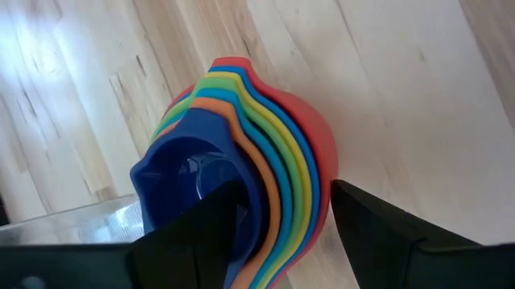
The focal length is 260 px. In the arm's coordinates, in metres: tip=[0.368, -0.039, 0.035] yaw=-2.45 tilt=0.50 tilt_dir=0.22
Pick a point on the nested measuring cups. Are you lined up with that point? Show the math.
Nested measuring cups: at (242, 161)
Where the gripper would land: (284, 192)
Offset right in the picture ≈ -0.007 m
Offset up in the picture ≈ 0.017 m
Picture right, in the arm's axes = (cos(yaw), sin(yaw)) = (cos(-2.45), sin(-2.45)) = (-0.770, -0.638)
Picture up, in the arm's axes = (-sin(yaw), cos(yaw)) = (0.638, -0.770)
Move = offset right × picture right + offset up × picture up = -0.007 × (-0.770, -0.638) + 0.017 × (0.638, -0.770) = (0.016, -0.009) m
Goal = tip + move = (0.368, -0.039) + (0.016, -0.009) = (0.384, -0.048) m
Length of the move = √(0.016² + (-0.009)²) = 0.018 m
Lined up (within 0.02 m)? 0.018 < 0.02, so yes
